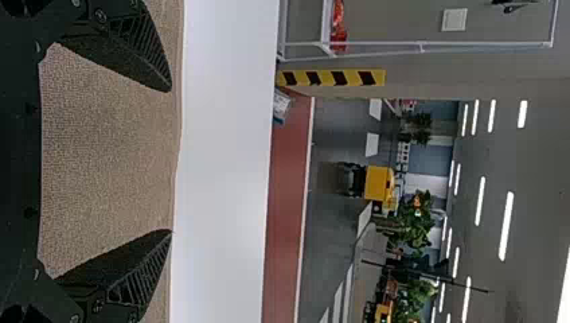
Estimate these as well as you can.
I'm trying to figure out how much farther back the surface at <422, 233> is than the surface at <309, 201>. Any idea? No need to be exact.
503 cm
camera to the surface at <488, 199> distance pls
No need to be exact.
670 cm
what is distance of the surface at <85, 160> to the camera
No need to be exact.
22 cm
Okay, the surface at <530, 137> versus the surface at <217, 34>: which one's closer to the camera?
The surface at <217, 34>
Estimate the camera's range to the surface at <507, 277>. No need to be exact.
495 cm
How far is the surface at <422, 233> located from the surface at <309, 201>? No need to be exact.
646 cm
